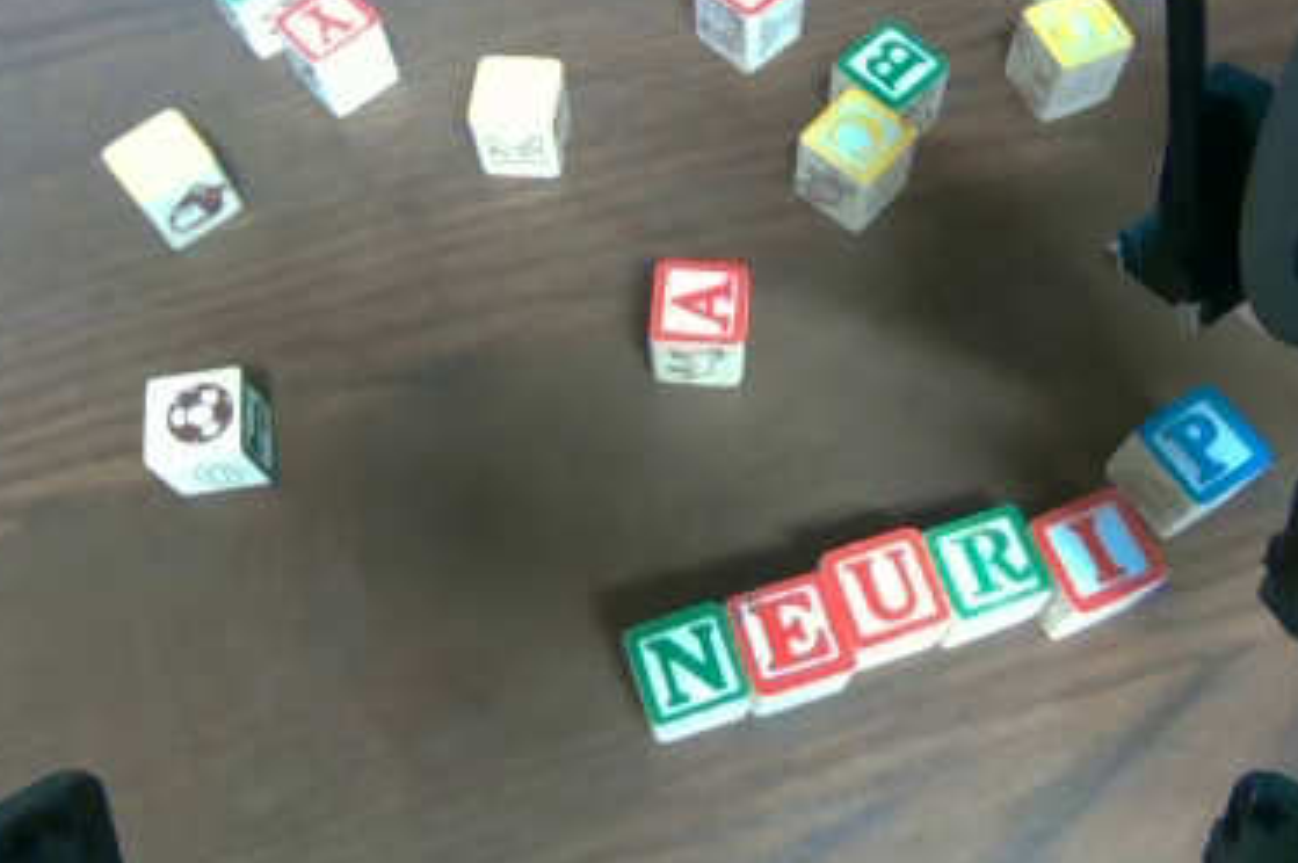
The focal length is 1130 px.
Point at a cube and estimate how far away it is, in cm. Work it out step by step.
Position in the image: (207, 419)
Endpoints: (198, 374), (215, 491)
Apparent size = √((215 - 198)² + (491 - 374)²) = 118 px
Real size ≈ 3.8 cm
Depth = focal length · real size / apparent size = 1130 · 3.8 / 118 = 36.4 cm
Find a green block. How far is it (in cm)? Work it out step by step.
Position in the image: (687, 666)
Endpoints: (672, 618), (706, 727)
Apparent size = √((706 - 672)² + (727 - 618)²) = 114 px
Real size ≈ 3.1 cm
Depth = focal length · real size / apparent size = 1130 · 3.1 / 114 = 30.7 cm
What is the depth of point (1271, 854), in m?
0.08
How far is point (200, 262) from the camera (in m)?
0.41
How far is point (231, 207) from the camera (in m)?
0.41
